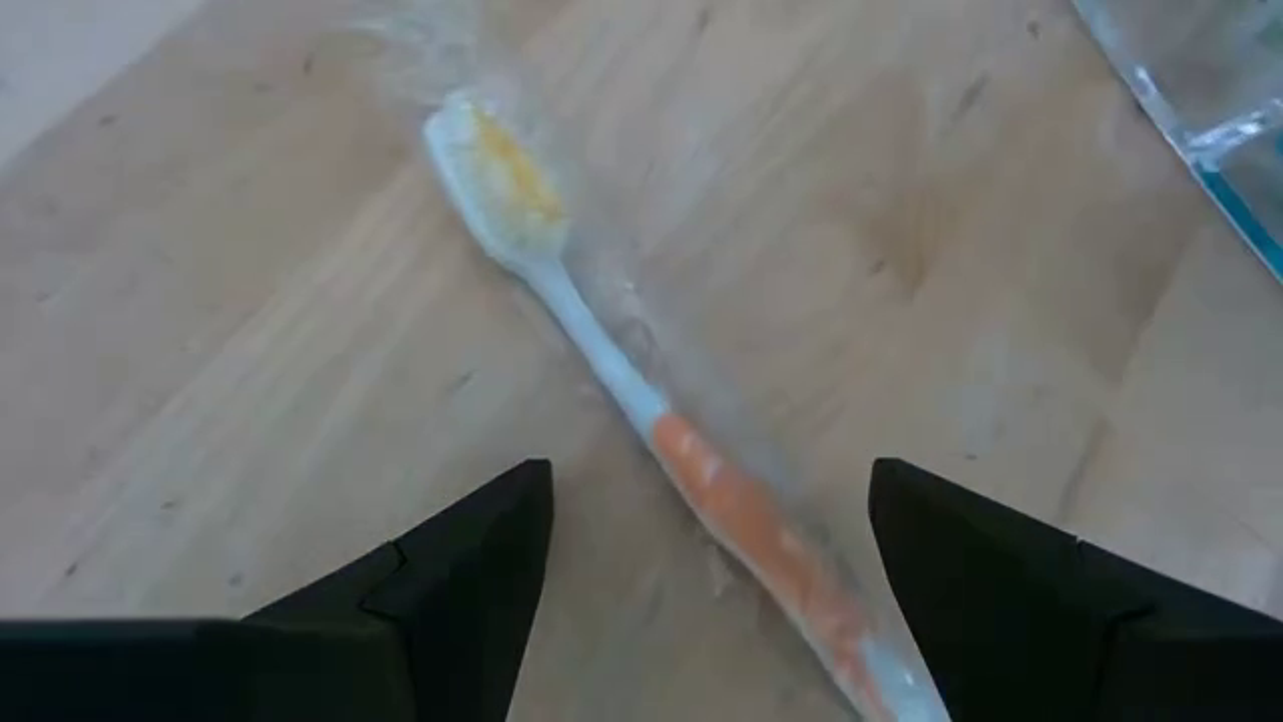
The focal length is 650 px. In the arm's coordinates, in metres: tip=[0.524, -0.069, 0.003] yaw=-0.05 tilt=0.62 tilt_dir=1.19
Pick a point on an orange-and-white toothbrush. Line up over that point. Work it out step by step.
Orange-and-white toothbrush: at (600, 362)
Going straight down, the gripper lands at: (696, 482)
Gap right in the picture ≈ -0.018 m
Gap up in the picture ≈ 0.021 m
Picture right, in the arm's axes = (cos(yaw), sin(yaw)) = (cos(-0.05), sin(-0.05)) = (0.999, -0.050)
Picture up, in the arm's axes = (-sin(yaw), cos(yaw)) = (0.050, 0.999)
Move = gap right × picture right + gap up × picture up = -0.018 × (0.999, -0.050) + 0.021 × (0.050, 0.999) = (-0.017, 0.022) m
Target = tip + move = (0.524, -0.069) + (-0.017, 0.022) = (0.507, -0.047) m
Length of the move = √((-0.017)² + 0.022²) = 0.028 m
Already lined up (within 0.02 m)? 0.028 ≥ 0.02, so no
